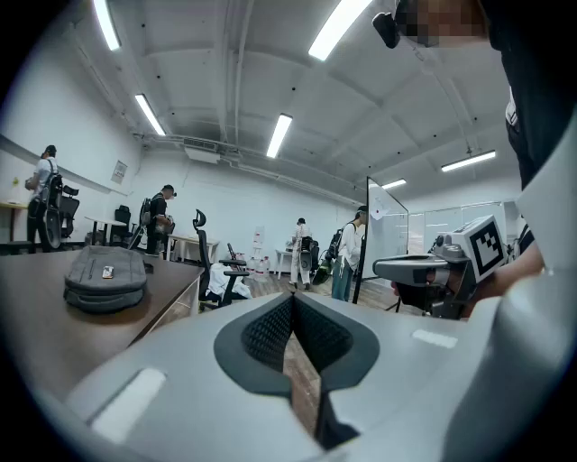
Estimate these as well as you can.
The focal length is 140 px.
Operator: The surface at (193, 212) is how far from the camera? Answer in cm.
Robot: 308.4 centimetres.
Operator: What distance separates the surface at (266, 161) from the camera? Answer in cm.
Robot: Somewhere near 364.0 centimetres.
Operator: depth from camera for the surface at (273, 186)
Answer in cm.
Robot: 390.8 centimetres, roughly.
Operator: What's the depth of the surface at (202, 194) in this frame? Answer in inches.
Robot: Around 125.6 inches.
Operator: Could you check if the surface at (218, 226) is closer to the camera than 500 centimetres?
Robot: yes
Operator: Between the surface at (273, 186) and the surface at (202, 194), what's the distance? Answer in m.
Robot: I'd say 1.994 metres.
